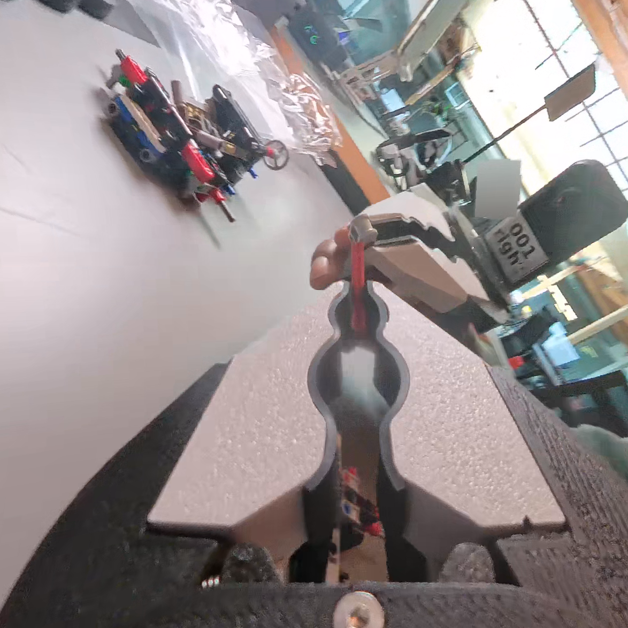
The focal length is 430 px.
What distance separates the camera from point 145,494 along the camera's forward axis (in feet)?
0.233

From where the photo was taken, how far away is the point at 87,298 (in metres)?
0.190

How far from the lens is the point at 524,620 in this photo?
0.153 feet

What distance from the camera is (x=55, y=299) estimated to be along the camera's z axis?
0.178 metres

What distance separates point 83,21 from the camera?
1.071 feet

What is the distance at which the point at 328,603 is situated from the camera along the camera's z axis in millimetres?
51

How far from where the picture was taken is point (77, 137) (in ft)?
0.806

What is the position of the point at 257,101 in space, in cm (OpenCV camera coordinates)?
(-5.4, -22.3, 47.1)

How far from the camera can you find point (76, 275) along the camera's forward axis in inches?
7.55

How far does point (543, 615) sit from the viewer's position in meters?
0.047
